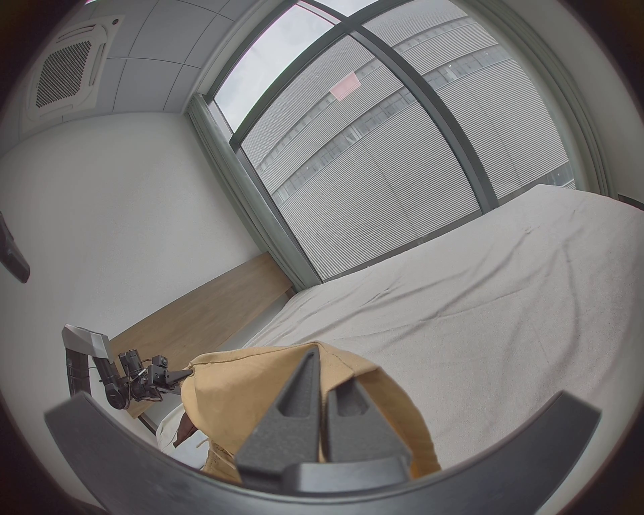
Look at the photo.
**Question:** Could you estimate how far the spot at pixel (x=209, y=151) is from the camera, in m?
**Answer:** 1.36 m

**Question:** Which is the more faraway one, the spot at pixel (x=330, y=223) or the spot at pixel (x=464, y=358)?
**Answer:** The spot at pixel (x=330, y=223)

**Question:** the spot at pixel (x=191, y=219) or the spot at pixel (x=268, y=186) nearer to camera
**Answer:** The spot at pixel (x=191, y=219)

